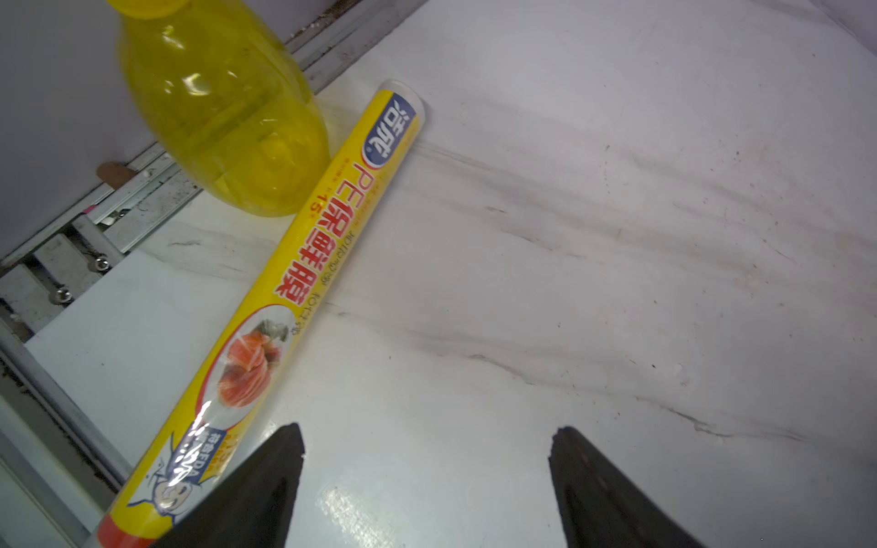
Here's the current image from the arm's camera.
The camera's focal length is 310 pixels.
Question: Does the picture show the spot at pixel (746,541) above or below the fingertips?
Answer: below

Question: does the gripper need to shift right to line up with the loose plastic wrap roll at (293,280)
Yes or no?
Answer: no

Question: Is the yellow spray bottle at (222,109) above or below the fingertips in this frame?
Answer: above

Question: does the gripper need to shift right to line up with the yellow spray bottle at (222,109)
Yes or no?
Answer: no

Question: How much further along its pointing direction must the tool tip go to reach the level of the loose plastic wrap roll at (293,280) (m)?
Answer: 0.097

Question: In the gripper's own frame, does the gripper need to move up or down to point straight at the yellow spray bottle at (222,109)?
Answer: up

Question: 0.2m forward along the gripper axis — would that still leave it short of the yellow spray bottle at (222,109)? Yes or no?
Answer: no

